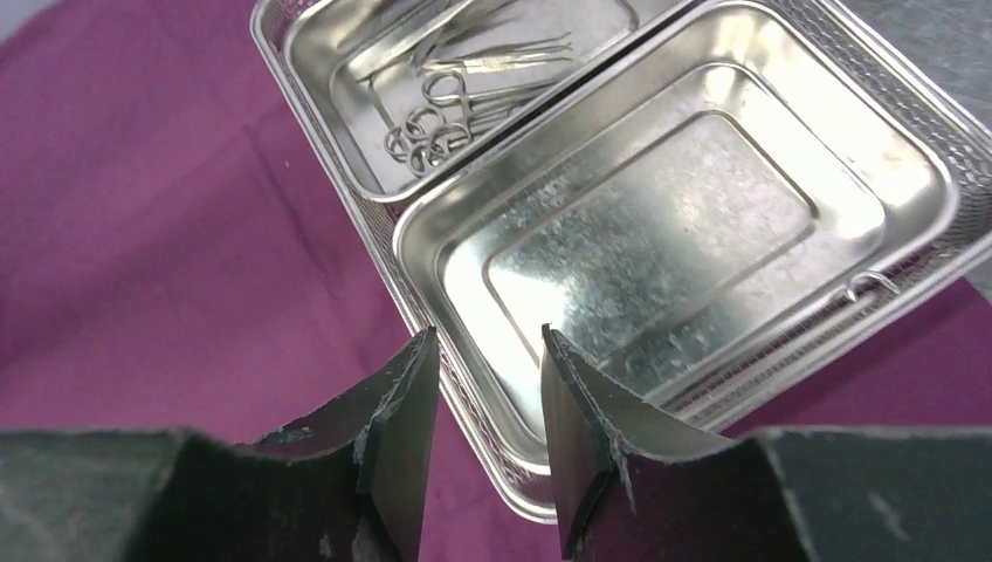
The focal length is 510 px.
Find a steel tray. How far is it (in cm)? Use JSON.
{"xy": [714, 217], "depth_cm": 28.4}
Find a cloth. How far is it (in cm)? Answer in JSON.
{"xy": [198, 310], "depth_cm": 35.7}
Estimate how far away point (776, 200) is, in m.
0.28
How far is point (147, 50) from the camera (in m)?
0.43
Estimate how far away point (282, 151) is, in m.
0.37
